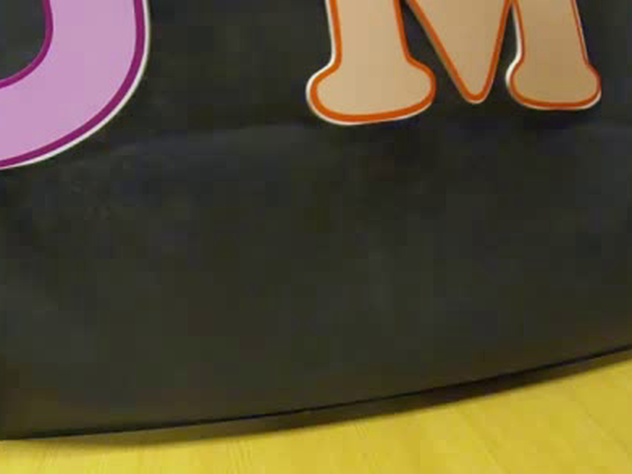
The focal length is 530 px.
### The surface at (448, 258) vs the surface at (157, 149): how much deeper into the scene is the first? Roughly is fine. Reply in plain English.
Looks like 1in.

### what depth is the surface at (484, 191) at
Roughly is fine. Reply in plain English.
I'd say 5in.

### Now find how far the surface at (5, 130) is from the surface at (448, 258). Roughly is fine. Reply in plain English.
I get 4in.

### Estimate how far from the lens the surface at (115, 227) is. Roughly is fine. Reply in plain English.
Looks like 4in.

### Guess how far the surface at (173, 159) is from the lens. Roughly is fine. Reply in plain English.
Roughly 4in.

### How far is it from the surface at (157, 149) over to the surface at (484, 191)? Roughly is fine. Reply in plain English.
Looks like 3in.

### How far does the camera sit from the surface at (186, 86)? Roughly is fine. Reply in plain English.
4in or so.

